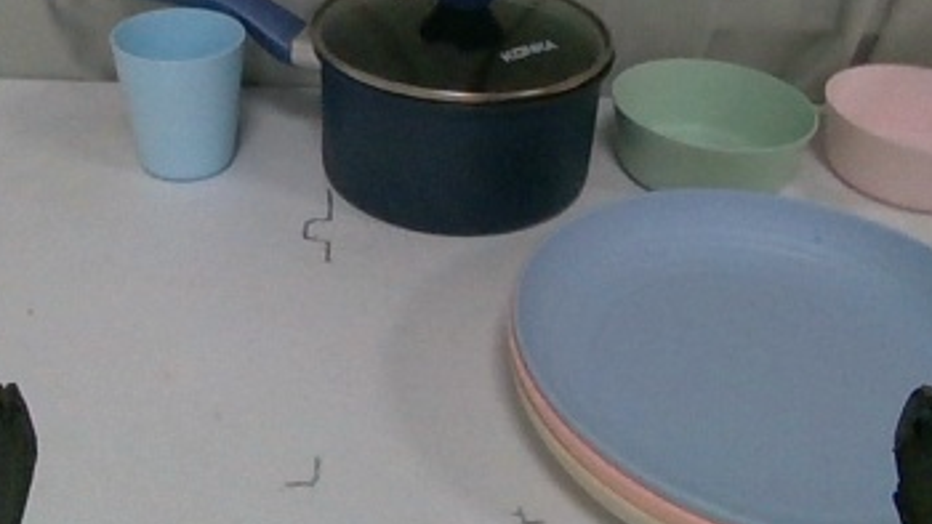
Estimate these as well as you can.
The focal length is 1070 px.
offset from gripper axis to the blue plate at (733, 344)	171 millimeters to the right, 244 millimeters down
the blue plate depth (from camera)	489 millimeters
